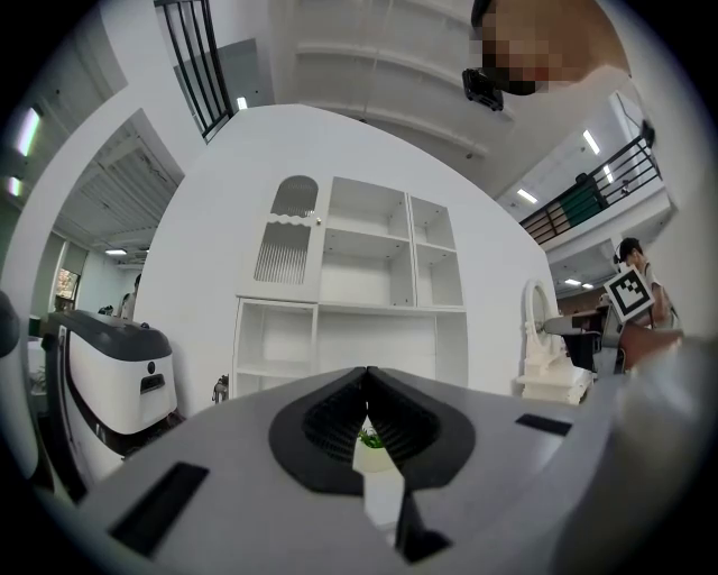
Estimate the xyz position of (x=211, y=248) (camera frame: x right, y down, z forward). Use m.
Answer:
(-0.895, -0.221, 0.807)

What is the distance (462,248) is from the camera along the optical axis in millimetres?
1141

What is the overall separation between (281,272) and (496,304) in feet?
4.68

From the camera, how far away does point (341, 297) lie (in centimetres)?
88.6

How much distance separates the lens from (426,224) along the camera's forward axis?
1.09 meters

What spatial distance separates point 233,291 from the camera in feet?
2.55

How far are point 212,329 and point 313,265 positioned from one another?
0.68 meters

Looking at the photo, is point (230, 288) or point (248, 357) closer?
point (248, 357)

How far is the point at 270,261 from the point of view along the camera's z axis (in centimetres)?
59.3

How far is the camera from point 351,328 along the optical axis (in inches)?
34.99

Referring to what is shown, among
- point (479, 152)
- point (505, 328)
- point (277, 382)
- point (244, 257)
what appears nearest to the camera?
point (244, 257)

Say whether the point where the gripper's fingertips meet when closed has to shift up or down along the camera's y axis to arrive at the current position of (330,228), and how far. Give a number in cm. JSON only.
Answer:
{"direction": "up", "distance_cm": 29.9}

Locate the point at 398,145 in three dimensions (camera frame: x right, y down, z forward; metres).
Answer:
(0.380, -1.426, 1.413)

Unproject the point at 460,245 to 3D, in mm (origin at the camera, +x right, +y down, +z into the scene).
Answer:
(740, -301, 1145)

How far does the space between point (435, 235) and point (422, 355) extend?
758mm

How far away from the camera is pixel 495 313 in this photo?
1.06 meters

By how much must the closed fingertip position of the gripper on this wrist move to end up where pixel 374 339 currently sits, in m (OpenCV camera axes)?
(0.062, 0.242, 0.787)

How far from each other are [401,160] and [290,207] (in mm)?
1244

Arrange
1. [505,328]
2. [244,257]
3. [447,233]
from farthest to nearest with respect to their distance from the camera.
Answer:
[505,328], [447,233], [244,257]

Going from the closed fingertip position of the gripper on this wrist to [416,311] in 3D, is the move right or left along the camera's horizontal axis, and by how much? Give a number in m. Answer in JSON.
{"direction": "right", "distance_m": 0.243}

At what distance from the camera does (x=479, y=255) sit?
1.17 metres

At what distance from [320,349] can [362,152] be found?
1.58 m

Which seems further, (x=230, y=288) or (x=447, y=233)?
(x=447, y=233)

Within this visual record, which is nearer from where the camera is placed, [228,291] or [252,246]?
[252,246]

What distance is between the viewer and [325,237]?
765 millimetres

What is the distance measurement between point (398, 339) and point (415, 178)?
1306 mm

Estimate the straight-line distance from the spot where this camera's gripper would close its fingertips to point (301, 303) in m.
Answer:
0.53
